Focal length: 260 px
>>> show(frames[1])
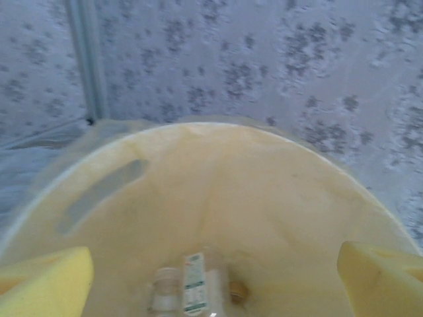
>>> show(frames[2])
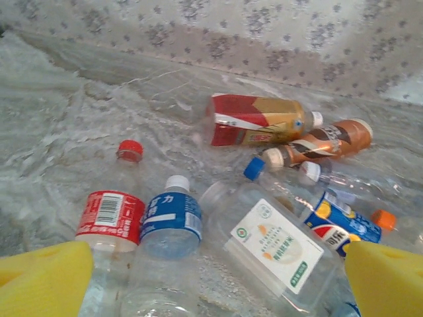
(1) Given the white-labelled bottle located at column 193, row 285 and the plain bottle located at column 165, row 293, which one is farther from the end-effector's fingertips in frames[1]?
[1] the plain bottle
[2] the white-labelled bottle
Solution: 1
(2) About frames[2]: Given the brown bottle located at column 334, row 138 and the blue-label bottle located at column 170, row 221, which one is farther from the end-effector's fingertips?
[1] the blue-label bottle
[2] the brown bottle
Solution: 2
